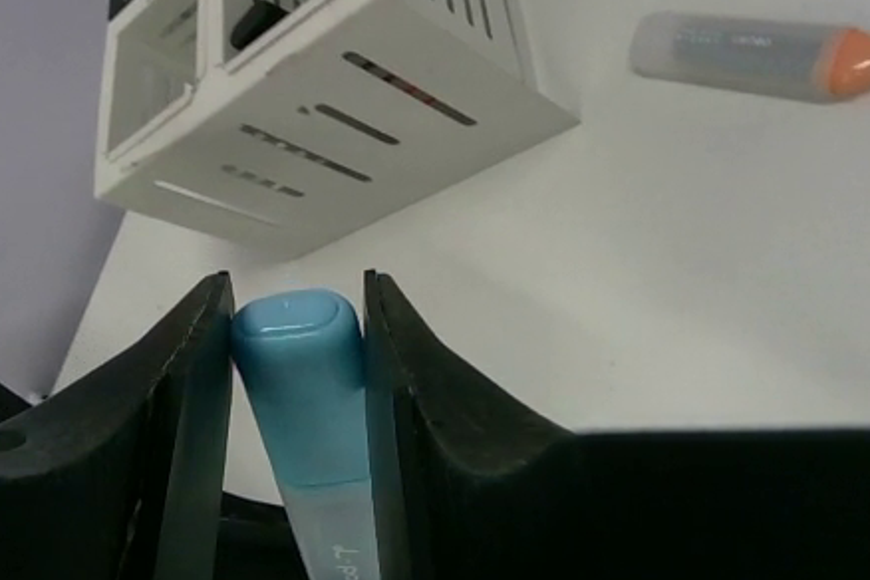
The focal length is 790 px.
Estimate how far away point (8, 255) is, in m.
0.61
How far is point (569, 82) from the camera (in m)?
0.35
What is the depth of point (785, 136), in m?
0.27
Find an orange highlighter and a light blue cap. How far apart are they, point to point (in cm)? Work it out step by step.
Orange highlighter: at (803, 60), depth: about 26.5 cm
Light blue cap: at (294, 342), depth: about 13.7 cm
Difference across the image: about 18.2 cm
Depth difference = 26.5 - 13.7 = 12.8 cm
Total distance = sqrt(difference across the image^2 + depth difference^2) = sqrt(18.2^2 + 12.8^2) = 22.3 cm
